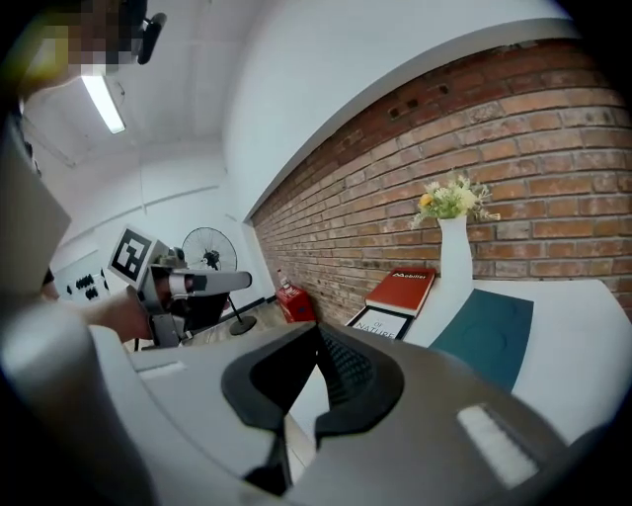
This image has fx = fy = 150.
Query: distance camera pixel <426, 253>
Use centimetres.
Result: 49.6 centimetres
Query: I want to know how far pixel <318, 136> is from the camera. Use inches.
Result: 22.5 inches
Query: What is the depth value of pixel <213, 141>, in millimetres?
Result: 1916 millimetres
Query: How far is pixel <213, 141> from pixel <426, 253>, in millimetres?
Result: 3261 millimetres
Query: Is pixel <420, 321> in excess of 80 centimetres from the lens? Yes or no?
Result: no
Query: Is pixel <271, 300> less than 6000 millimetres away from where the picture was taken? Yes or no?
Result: yes
